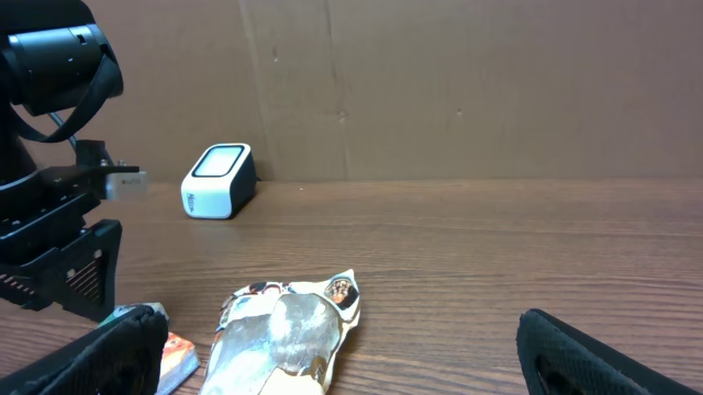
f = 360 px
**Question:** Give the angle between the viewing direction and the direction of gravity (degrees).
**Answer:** 64 deg

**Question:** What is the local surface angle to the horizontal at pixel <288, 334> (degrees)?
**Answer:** 7 deg

